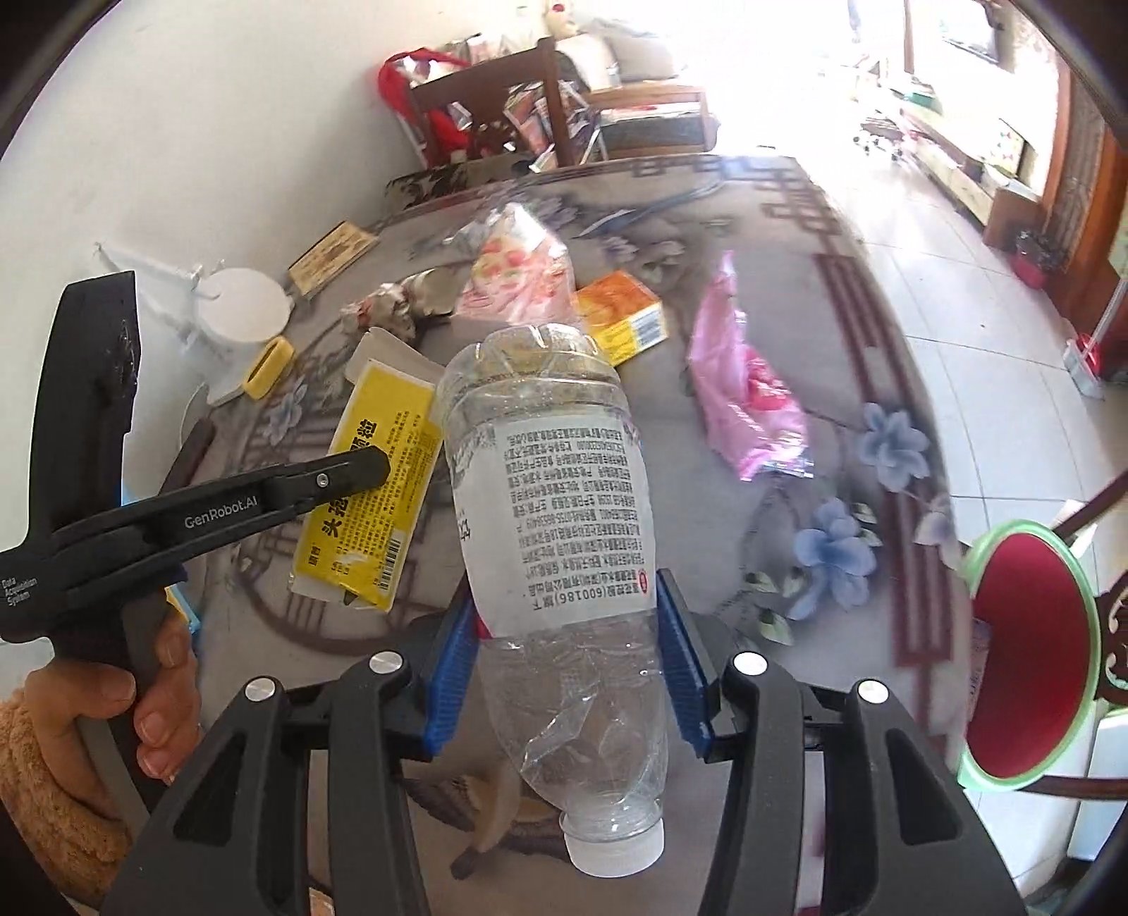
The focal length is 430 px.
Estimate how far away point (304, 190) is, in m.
0.651
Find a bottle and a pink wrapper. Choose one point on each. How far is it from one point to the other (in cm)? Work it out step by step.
Bottle: pixel (538, 430), depth ≈ 10.7 cm
Pink wrapper: pixel (753, 421), depth ≈ 22.8 cm
Difference in the image plane ≈ 11.5 cm
Depth difference = 22.8 - 10.7 = 12.1 cm
Straight-line distance = sqrt(difference in the image plane^2 + depth difference^2) = sqrt(11.5^2 + 12.1^2) = 16.7 cm
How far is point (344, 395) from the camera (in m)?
0.400
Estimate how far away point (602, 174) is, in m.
0.499
